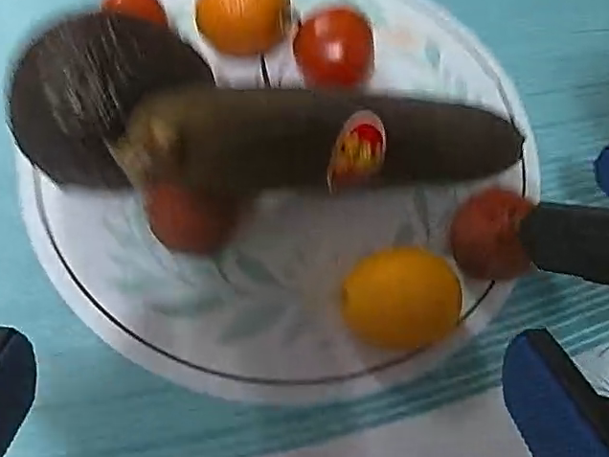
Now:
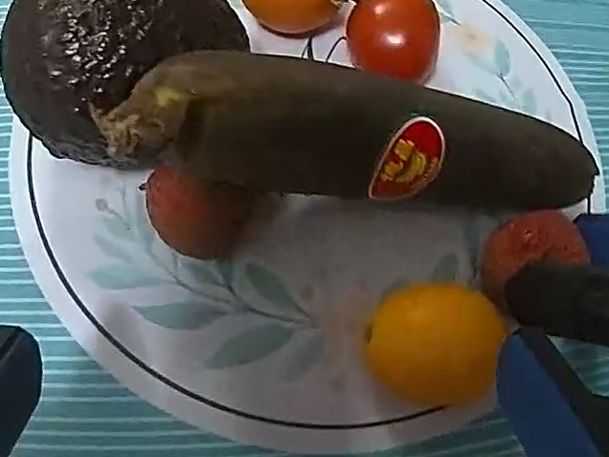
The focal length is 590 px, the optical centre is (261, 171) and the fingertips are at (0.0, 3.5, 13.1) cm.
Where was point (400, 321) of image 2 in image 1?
[370, 284]
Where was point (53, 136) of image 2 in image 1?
[61, 172]
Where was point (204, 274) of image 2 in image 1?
[202, 268]
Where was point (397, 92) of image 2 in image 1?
[344, 99]
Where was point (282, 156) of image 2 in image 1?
[256, 164]
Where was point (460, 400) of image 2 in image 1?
[430, 343]
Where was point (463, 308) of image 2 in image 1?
[422, 266]
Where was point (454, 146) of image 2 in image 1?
[395, 135]
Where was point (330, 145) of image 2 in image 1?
[293, 149]
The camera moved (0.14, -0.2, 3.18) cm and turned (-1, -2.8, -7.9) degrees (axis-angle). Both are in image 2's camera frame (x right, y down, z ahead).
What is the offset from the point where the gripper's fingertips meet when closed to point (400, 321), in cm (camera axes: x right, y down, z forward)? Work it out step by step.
In image 1: (370, 284)
Lens distortion: too large to triangulate
Estimated depth ≈ 13.3 cm
Right of the camera ≈ 3.3 cm
Down from the camera ≈ 3.5 cm
From the fingertips = (right, down, depth) - fingertips = (3.3, 3.5, 13.3) - (0.0, 3.5, 13.1) = (3.3, 0.0, 0.2) cm
Would the fingertips close on that exact spot? maybe
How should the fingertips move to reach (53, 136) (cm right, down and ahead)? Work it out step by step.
In image 1: (61, 172)
Lens distortion: small
Without the rotation = (61, 172) rotated by (1, 2.8, 7.9) degrees = (95, 137)
Shift in x = 95 - 53 = 42 px
Pixels from centre = 95 - 261 = -166 px
Depth = (focal length * move right - pixels from centre * move ahead) / shift = (590 * 0.14 - (-166) * 3.18) / 42 = (82.6 - (-527.88)) / 42 = 610.48 / 42 = 14.5 cm
Right of the camera ≈ -5.4 cm
Down from the camera ≈ -0.9 cm
From the fingertips = (right, down, depth) - fingertips = (-5.4, -0.9, 14.5) - (0.0, 3.5, 13.1) = (-5.4, -4.4, 1.4) cm
Would the fingertips close on that exact spot? no
